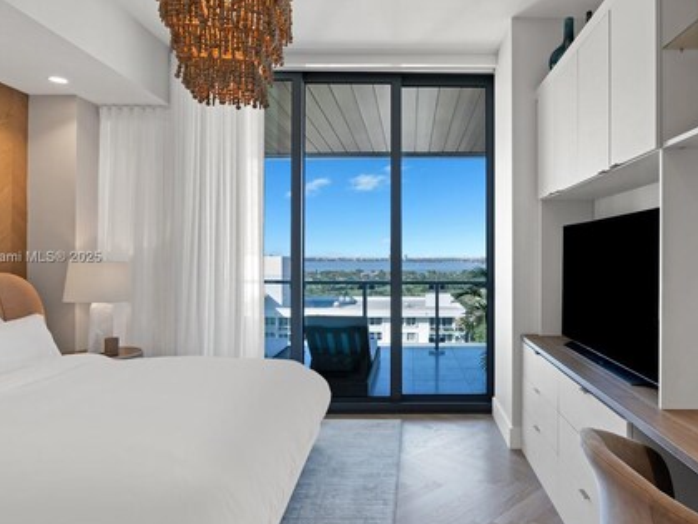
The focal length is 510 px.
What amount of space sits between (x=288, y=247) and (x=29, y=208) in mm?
1814

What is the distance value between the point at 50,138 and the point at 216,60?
2382 millimetres

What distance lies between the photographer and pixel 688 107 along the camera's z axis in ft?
5.33

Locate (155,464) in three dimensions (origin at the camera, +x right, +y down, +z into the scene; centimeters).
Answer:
(-54, 58, 155)

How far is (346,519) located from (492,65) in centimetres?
327

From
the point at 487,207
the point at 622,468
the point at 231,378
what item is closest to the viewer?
the point at 622,468

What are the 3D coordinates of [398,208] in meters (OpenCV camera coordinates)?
(0.41, -0.43, 4.10)

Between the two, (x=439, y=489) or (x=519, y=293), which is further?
(x=519, y=293)

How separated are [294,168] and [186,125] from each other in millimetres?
853

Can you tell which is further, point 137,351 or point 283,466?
point 137,351

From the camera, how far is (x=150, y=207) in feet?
13.5

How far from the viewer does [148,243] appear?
4.13 m

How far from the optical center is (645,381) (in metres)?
1.91

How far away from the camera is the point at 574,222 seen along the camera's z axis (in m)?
3.22

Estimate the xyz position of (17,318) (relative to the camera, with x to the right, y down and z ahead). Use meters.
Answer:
(-2.08, 0.36, 3.60)

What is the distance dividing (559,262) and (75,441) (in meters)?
2.72

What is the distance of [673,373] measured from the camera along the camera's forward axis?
5.24ft

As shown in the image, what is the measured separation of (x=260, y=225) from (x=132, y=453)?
8.52 feet

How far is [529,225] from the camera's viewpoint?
10.8 feet

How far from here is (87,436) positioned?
177cm

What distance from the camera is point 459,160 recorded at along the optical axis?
16.4 feet

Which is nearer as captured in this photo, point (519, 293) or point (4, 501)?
point (4, 501)

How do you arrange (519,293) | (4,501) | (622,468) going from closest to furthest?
1. (622,468)
2. (4,501)
3. (519,293)
